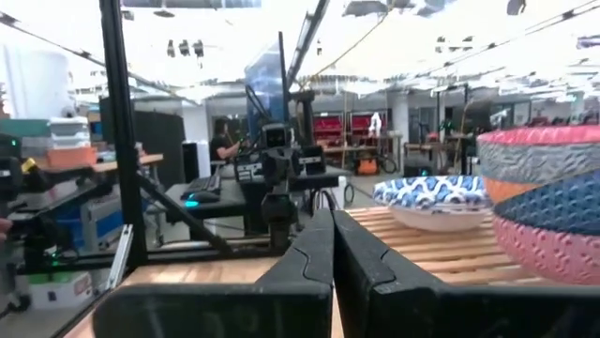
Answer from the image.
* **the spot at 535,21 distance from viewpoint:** 397 cm
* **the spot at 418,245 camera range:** 38 cm
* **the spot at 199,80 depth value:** 445 cm
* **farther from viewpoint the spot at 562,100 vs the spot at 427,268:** The spot at 562,100
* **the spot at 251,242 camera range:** 87 cm
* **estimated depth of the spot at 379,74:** 506 cm
